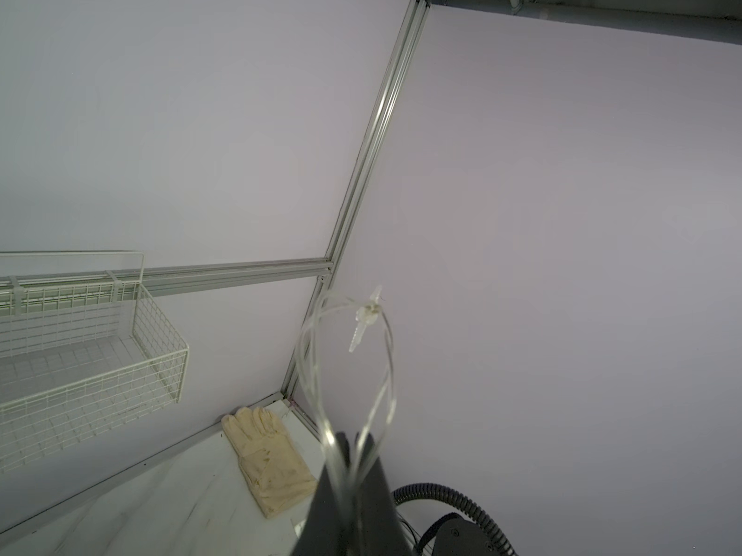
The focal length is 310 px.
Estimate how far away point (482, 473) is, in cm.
64.1
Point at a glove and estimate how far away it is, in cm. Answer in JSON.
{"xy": [281, 481], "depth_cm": 67.8}
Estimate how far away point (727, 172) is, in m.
0.416
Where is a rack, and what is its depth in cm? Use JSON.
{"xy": [44, 362], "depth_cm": 41.9}
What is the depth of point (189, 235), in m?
0.489
